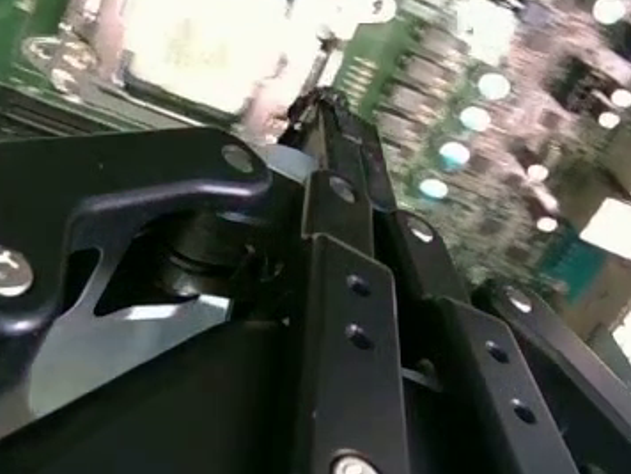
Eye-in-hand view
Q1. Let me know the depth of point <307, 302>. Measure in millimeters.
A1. Point <307, 302> sits about 89 millimeters away.

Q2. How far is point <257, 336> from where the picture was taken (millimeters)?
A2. Point <257, 336> sits about 89 millimeters away.

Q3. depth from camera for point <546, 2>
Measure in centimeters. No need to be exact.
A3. Depth: 21 centimeters.

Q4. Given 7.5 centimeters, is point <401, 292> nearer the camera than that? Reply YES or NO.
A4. NO

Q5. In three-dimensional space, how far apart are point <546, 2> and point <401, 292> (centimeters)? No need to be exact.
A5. Straight line: 13 centimeters.

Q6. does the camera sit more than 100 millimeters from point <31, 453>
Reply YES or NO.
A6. NO

